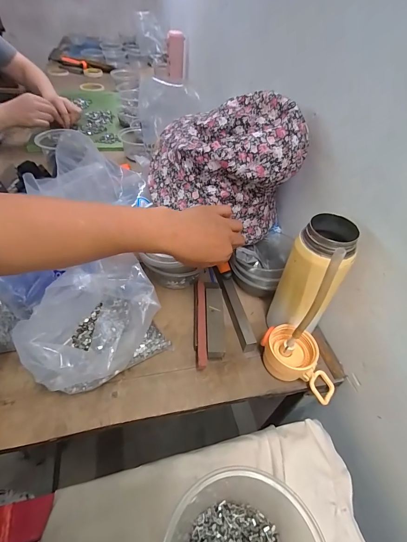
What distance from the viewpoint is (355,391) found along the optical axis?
39.3 cm

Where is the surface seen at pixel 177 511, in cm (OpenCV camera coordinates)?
(-2.3, 21.5, 25.9)

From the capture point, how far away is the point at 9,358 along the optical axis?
38.7 centimetres

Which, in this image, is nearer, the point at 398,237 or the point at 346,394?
the point at 398,237

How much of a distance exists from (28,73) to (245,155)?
1047mm

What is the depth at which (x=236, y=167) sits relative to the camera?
0.37 metres

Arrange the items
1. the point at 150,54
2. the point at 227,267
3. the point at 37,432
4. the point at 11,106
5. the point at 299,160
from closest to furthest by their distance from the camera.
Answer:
the point at 37,432, the point at 299,160, the point at 227,267, the point at 11,106, the point at 150,54

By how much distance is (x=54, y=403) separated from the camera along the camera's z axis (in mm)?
351

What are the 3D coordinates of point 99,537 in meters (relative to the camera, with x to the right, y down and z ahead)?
(-0.104, 0.268, 0.291)

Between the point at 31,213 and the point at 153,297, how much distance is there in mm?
152

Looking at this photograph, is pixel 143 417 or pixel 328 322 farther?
pixel 328 322

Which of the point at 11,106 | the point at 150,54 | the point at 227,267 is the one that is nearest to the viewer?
the point at 227,267

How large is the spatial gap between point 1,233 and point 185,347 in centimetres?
26.8

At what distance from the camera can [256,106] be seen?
42.1cm

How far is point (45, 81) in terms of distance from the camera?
3.291 feet

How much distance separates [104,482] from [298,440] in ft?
0.78

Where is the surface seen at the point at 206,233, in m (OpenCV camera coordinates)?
(0.004, -0.045, 0.345)

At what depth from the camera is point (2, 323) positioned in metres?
0.40

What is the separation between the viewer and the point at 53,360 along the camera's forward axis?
31.6cm

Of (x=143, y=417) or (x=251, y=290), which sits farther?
(x=251, y=290)

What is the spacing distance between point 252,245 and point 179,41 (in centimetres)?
107.6

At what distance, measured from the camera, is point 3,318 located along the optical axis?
1.320 feet

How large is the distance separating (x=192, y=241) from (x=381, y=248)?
0.743ft
